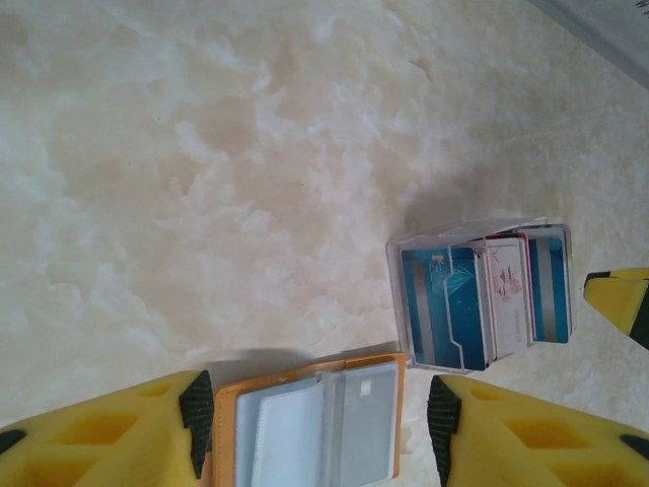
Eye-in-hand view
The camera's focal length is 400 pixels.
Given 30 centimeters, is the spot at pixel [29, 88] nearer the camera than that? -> yes
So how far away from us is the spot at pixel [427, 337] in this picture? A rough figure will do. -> about 31 centimeters
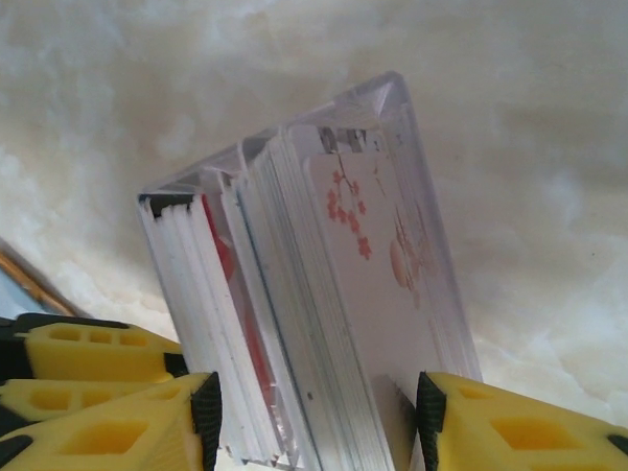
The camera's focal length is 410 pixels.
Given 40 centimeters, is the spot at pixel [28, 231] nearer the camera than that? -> yes
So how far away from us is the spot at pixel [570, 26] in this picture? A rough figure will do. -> about 12 centimeters
